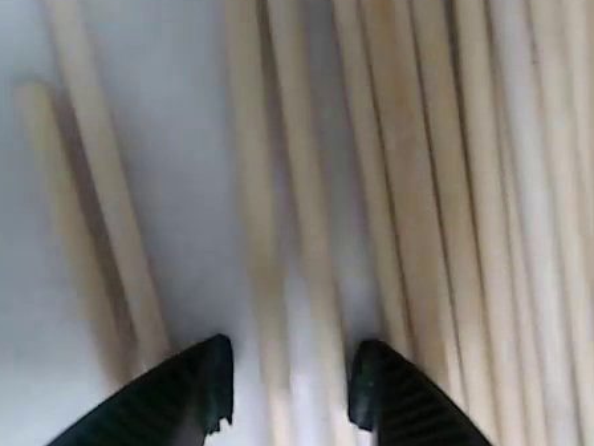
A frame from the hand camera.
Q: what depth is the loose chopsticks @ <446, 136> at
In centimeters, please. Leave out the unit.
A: 13.2
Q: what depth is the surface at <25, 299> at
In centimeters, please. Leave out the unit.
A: 12.1
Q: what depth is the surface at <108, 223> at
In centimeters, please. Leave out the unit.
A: 11.9
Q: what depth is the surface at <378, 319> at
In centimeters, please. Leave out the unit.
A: 14.3
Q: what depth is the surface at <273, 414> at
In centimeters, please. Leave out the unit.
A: 13.8
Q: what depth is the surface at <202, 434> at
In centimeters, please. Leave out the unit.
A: 11.5
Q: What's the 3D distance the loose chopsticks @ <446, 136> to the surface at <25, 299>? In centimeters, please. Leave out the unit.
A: 9.6
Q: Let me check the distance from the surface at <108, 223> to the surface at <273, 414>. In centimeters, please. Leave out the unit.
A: 5.9
